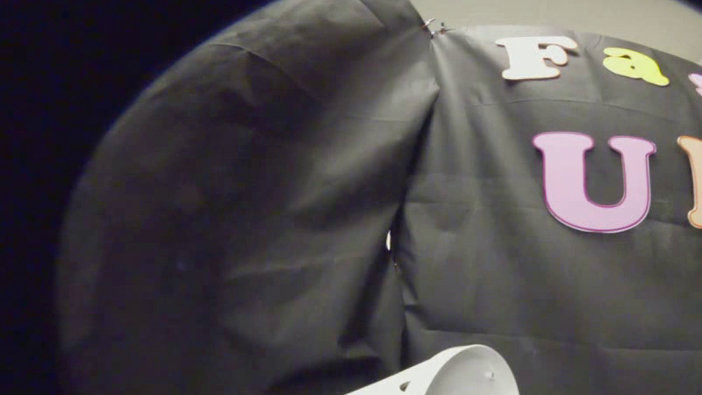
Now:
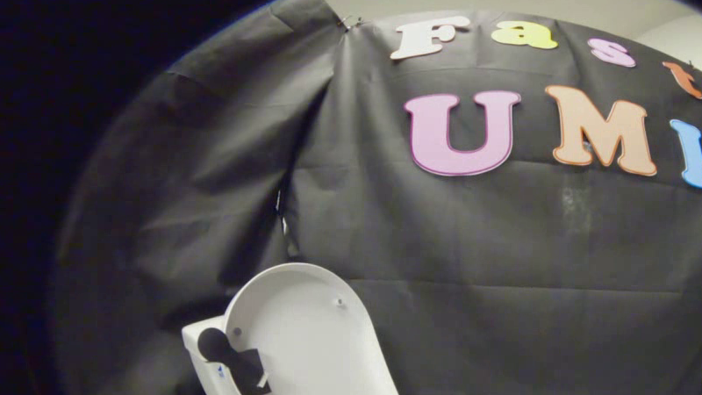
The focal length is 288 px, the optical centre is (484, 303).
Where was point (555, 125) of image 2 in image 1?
[687, 182]
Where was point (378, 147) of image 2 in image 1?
[504, 186]
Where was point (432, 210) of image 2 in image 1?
[567, 266]
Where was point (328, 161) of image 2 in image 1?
[446, 197]
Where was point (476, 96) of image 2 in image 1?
[611, 140]
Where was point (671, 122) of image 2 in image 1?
out of view
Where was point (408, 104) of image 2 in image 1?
[537, 140]
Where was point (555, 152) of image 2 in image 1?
[690, 215]
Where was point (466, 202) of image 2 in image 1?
[599, 260]
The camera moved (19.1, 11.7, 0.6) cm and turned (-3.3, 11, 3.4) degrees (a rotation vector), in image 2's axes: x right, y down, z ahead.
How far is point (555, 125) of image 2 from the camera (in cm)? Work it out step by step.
In image 1: (687, 182)
Lens distortion: too large to triangulate
Depth by eye: about 58.4 cm
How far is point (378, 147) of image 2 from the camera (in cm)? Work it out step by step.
In image 1: (504, 186)
Lens distortion: too large to triangulate
Depth by eye: about 63.3 cm
